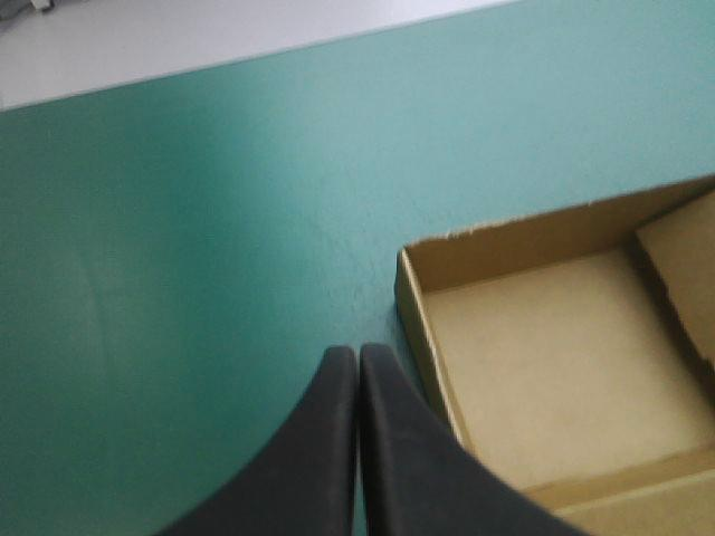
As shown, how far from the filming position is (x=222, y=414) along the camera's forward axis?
454 mm

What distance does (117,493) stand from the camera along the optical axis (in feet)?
1.420

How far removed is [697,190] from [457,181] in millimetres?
207

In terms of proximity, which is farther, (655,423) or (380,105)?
(380,105)

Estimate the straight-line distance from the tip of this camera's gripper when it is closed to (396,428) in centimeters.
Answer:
3.7

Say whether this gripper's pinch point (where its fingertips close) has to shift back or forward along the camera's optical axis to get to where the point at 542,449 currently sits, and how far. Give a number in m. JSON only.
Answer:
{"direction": "forward", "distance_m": 0.305}

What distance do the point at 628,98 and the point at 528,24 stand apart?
0.146 meters

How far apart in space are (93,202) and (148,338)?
0.165 meters

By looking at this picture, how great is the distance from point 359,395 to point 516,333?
39.3 cm

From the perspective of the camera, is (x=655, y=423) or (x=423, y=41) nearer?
(x=655, y=423)

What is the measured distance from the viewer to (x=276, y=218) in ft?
1.769

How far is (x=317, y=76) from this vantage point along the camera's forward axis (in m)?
0.626

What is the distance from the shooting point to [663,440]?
1.381ft

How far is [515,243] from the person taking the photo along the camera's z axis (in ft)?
1.395

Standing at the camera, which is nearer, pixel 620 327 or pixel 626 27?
pixel 620 327

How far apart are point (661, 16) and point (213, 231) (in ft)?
1.837

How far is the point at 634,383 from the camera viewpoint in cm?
44.2

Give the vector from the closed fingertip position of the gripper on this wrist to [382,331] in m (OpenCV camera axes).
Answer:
(0.024, 0.047, 0.359)

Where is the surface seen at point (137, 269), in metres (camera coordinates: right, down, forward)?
(-0.202, 0.027, 0.521)

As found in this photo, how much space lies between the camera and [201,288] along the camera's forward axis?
0.508 m

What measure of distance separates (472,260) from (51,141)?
466 mm

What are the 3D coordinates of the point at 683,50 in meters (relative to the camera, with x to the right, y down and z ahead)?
(0.363, -0.209, 0.614)

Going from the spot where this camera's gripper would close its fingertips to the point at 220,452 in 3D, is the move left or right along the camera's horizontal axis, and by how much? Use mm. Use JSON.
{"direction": "left", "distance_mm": 107}

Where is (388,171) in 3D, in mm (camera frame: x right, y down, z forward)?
(35, -70, 558)

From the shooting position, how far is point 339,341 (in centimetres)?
47.8
